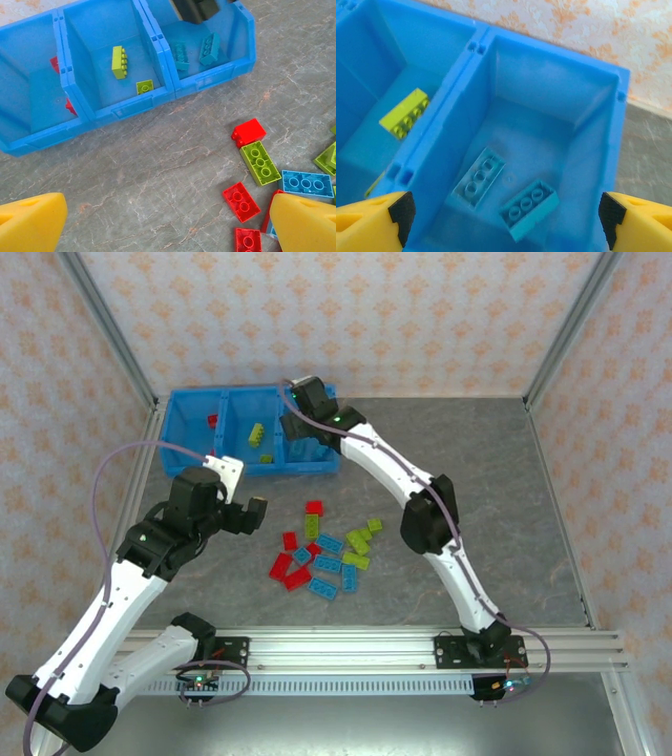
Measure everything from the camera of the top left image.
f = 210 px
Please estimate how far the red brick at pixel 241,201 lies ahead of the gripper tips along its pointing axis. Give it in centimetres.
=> 15.4 centimetres
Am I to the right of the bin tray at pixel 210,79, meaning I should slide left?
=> nope
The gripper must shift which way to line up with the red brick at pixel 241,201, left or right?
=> right
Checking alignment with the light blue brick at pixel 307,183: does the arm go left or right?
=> right
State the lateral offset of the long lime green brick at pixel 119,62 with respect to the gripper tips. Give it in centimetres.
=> 9.9 centimetres to the left
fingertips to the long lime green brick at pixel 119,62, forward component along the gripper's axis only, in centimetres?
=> 36.4 centimetres
